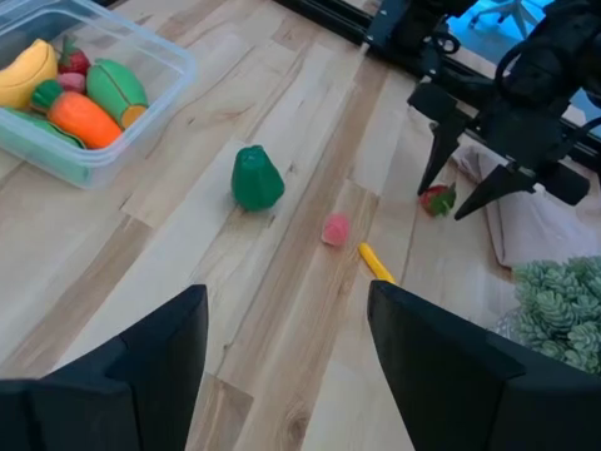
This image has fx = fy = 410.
Input: Does the claw lie to the right of the yellow banana at (9, 75) here?
1) No
2) Yes
Output: 2)
Input: Does a move to the right take the gripper toward the orange carrot at (79, 118)?
1) No
2) Yes
Output: 1)
Input: What's the vertical direction in the image for the gripper to approach the yellow banana at (9, 75)?
1) up
2) down
Output: 1)
